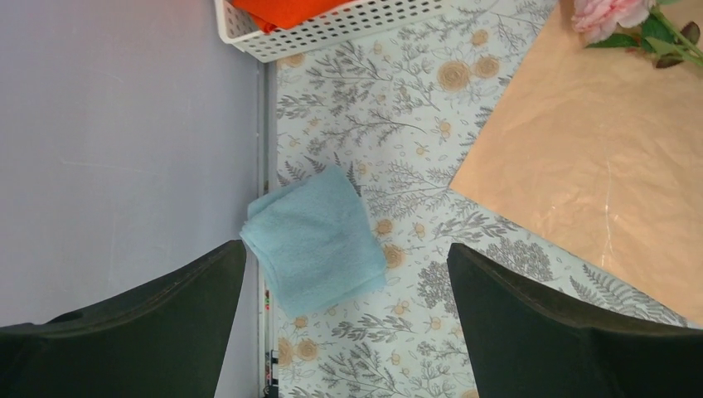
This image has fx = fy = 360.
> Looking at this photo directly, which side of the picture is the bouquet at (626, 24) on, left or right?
right
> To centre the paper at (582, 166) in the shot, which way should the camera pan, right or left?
right
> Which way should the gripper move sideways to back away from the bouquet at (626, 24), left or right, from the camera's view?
left
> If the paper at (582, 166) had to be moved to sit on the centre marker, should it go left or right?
left
